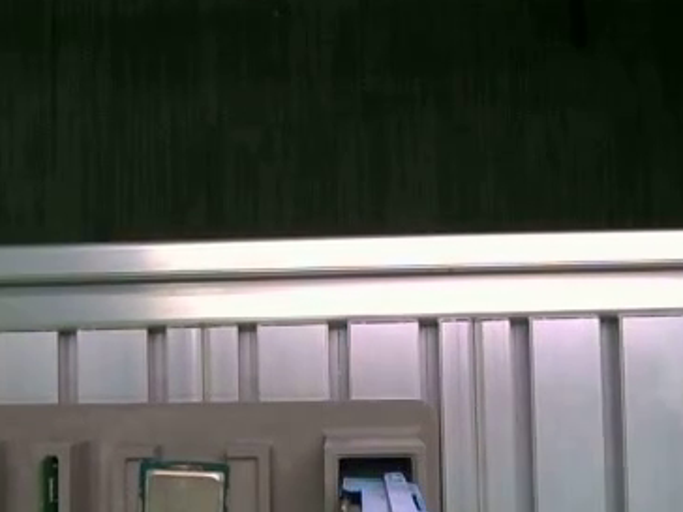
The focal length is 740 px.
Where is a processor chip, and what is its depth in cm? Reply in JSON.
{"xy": [182, 494], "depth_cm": 30.1}
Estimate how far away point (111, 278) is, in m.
0.324
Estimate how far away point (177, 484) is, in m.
0.301
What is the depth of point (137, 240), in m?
1.145
